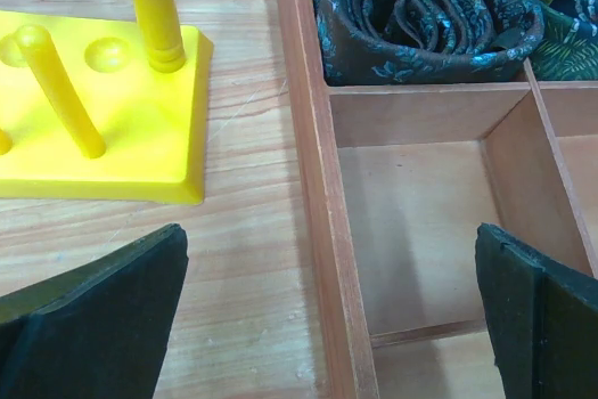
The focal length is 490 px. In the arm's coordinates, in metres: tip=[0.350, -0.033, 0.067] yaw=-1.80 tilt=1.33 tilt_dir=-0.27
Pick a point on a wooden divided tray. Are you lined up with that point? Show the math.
Wooden divided tray: at (320, 187)
Spot straight below the gripper: (328, 241)
Offset right in the picture ≈ -0.003 m
Offset up in the picture ≈ 0.020 m
Picture right, in the arm's axes = (cos(yaw), sin(yaw)) = (cos(-1.80), sin(-1.80)) = (-0.227, -0.974)
Picture up, in the arm's axes = (-sin(yaw), cos(yaw)) = (0.974, -0.227)
Move = offset right · picture right + offset up · picture up = -0.003 · (-0.227, -0.974) + 0.020 · (0.974, -0.227) = (0.020, -0.002) m
Goal = tip + move = (0.350, -0.033) + (0.020, -0.002) = (0.370, -0.035) m
Length of the move = √(0.020² + (-0.002)²) = 0.02010 m
Lined up (within 0.02 m)? 0.02010 ≥ 0.02, so no
